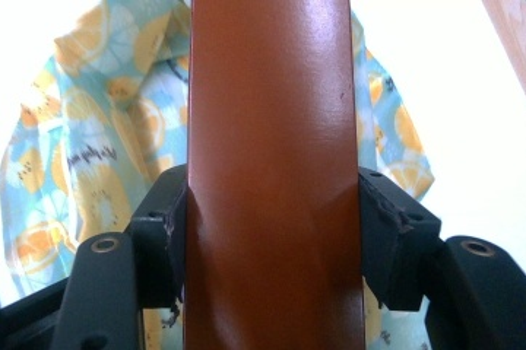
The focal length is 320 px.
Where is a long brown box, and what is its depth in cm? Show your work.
Position in the image: (269, 146)
Edge pixels: (189, 175), (357, 175)
Span in the image = 357 - 189 = 168 px
True span ≈ 4.5 cm
Distance from the camera = focal length · true span / span in the image = 320 · 4.5 / 168 = 8.6 cm
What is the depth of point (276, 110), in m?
0.087
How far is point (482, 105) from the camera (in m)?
0.278
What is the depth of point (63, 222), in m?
0.198
